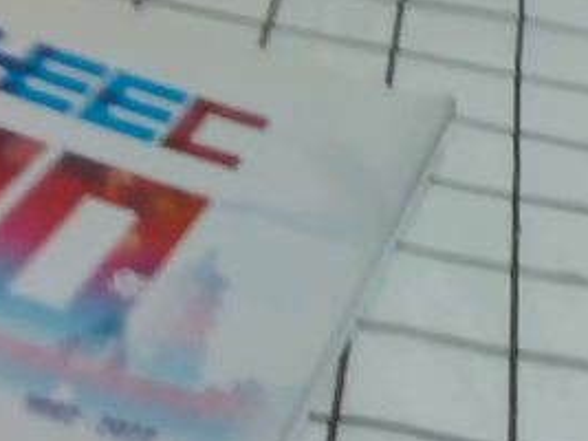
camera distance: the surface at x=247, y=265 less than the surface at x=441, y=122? Yes.
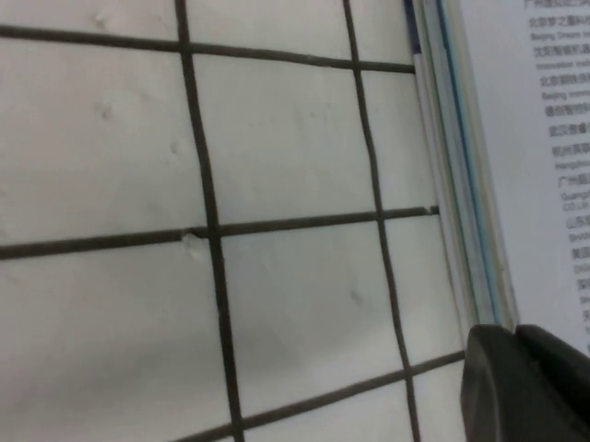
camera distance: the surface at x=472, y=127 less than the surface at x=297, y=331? No.
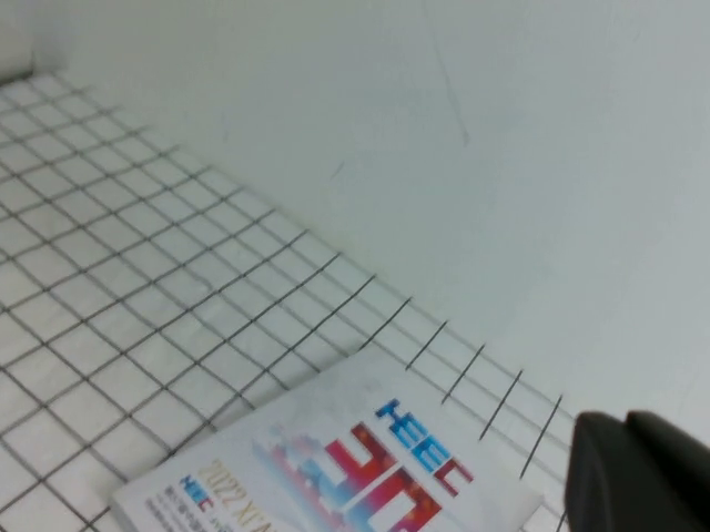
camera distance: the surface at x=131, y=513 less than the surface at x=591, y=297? Yes.
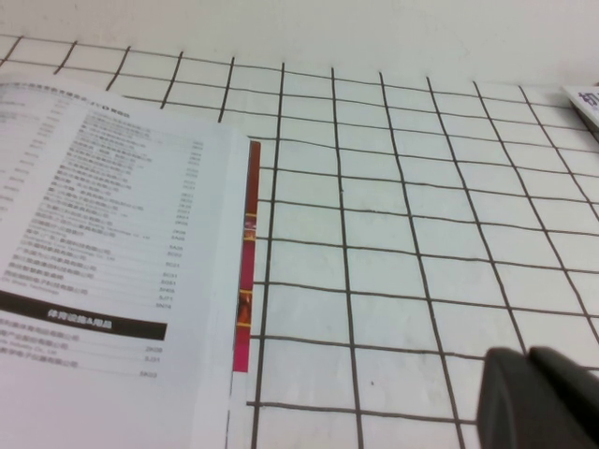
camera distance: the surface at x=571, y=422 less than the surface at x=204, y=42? Yes.
